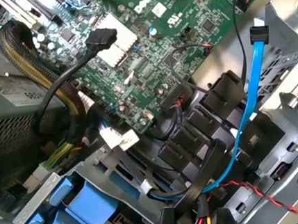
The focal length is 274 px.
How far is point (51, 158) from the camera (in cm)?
24.0
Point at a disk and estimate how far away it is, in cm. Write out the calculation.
Position in the image: (82, 210)
Edges: (76, 196), (108, 218)
Apparent size = √((108 − 76)² + (218 − 196)²) = 39 px
True size ≈ 2.6 cm
Depth = focal length × true size ÷ apparent size = 274 × 2.6 ÷ 39 = 18.3 cm
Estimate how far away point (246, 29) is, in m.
0.33
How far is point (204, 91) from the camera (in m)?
0.28
